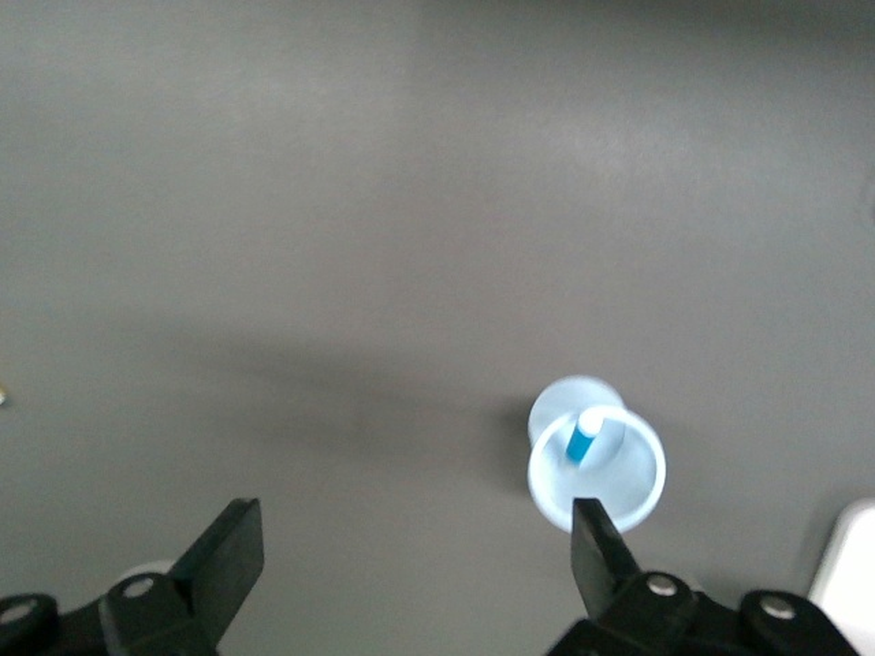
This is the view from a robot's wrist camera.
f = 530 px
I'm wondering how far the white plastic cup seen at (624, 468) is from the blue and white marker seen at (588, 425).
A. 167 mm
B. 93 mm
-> B.
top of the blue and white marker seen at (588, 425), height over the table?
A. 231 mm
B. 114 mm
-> B.
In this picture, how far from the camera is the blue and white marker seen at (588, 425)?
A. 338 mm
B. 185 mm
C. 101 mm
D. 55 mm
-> A.
